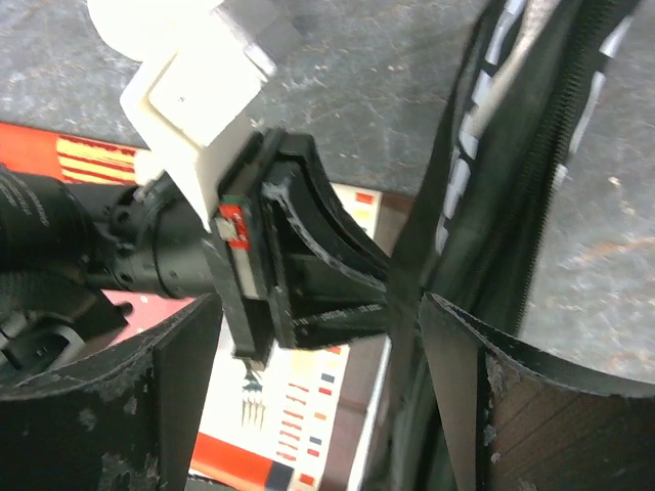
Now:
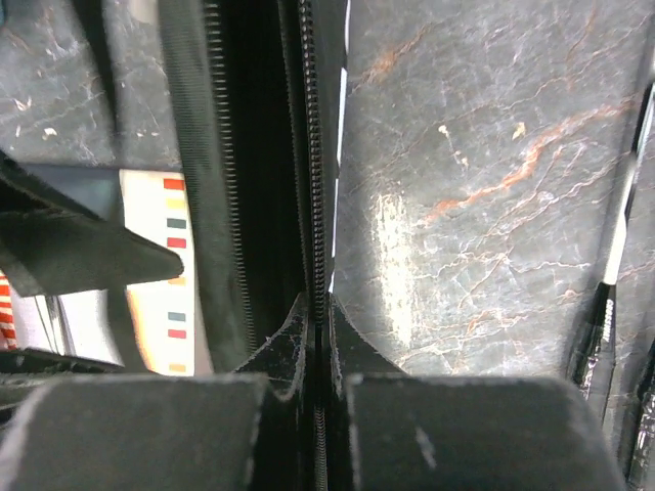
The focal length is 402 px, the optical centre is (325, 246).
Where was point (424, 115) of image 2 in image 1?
[598, 166]
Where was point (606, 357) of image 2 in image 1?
out of view
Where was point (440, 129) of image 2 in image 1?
[610, 179]
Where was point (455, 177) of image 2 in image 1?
[619, 224]
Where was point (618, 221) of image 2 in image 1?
out of view
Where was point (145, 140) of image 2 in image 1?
[346, 160]
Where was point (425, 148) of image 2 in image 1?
[593, 195]
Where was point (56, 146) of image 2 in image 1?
hidden
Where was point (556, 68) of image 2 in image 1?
out of view
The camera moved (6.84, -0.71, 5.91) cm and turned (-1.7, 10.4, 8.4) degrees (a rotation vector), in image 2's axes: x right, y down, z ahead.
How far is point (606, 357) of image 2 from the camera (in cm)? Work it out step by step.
In image 1: out of view, so can't triangulate
Estimated depth ≈ 25.9 cm
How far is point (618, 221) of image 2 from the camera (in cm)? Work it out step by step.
In image 1: out of view, so can't triangulate
Estimated depth ≈ 26.2 cm
